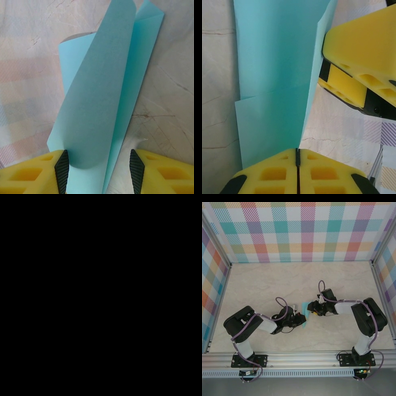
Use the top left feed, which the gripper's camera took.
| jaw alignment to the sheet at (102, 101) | right: 2 millimetres, then up: 34 millimetres |
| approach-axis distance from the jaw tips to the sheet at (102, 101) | 6 millimetres |
